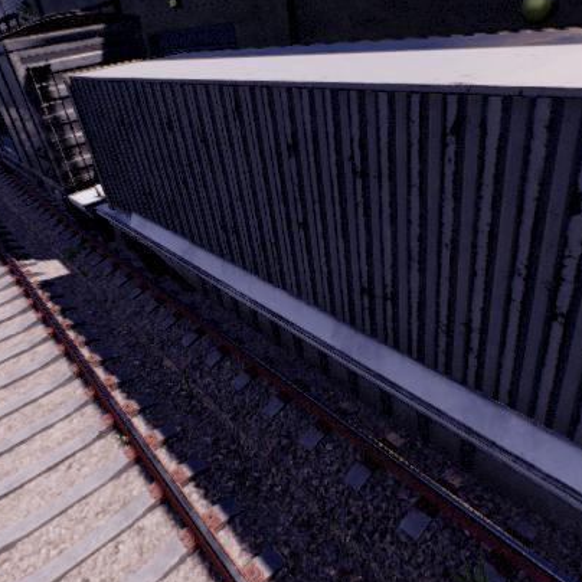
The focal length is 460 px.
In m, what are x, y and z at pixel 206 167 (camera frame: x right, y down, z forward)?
(-1.07, -1.56, 5.75)

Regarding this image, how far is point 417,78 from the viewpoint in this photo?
3.24m

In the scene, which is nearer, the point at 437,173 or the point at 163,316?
the point at 437,173

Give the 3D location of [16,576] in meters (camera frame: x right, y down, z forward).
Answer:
(-2.90, 3.00, 4.89)

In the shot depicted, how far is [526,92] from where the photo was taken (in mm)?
2552

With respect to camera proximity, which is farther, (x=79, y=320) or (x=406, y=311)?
(x=79, y=320)

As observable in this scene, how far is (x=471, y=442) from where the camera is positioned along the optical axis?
12.8ft

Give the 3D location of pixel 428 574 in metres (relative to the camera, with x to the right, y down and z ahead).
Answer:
(1.30, 2.67, 4.48)

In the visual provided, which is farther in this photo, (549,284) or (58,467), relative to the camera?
(58,467)

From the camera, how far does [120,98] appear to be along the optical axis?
686 centimetres

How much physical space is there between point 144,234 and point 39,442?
146 inches

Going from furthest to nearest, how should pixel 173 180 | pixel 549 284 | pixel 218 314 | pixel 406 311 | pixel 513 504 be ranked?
pixel 218 314, pixel 173 180, pixel 513 504, pixel 406 311, pixel 549 284

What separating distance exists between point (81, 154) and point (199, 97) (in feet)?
22.2

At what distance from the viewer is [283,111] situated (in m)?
4.17

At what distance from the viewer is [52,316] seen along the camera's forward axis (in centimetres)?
865

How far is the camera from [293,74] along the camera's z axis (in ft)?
14.2

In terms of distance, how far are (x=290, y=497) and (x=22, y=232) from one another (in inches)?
489

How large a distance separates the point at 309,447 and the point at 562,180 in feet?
14.0

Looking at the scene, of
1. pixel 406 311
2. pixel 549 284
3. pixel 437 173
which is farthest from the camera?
pixel 406 311

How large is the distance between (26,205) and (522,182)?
17091 millimetres

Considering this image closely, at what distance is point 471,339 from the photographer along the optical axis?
12.1 ft

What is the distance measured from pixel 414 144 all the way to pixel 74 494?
17.9 ft

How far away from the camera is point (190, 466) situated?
568 centimetres
